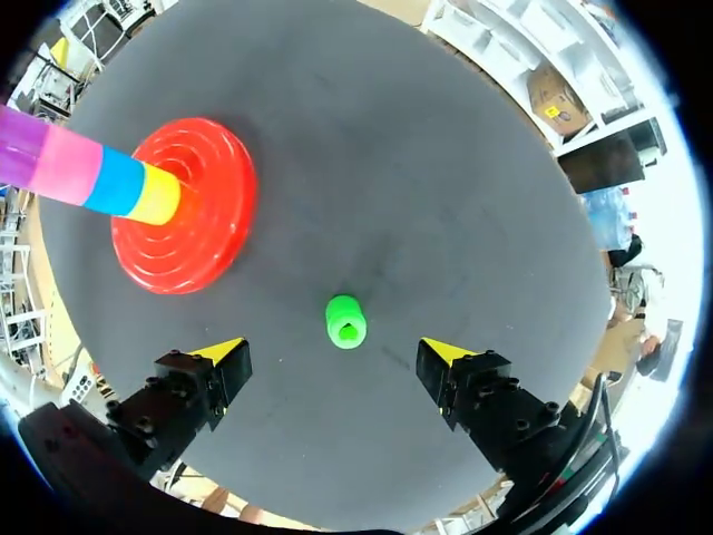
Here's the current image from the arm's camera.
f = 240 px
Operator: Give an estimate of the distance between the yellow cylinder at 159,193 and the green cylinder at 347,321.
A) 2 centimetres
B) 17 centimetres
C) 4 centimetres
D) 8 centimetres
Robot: B
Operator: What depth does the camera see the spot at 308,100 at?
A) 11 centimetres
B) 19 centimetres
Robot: B
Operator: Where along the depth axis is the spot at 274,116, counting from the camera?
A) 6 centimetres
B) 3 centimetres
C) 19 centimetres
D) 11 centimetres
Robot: C
